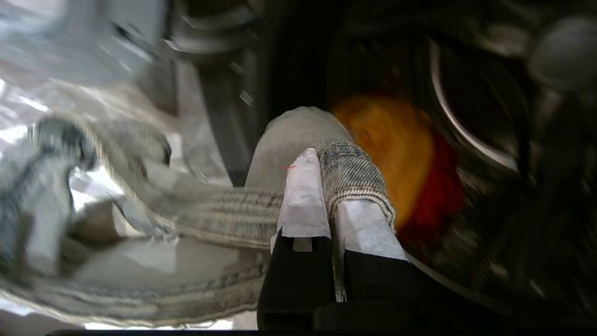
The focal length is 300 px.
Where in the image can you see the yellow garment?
(387,140)

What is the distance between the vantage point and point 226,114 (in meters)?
0.39

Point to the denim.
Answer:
(351, 170)

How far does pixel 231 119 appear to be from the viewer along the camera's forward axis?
398 millimetres
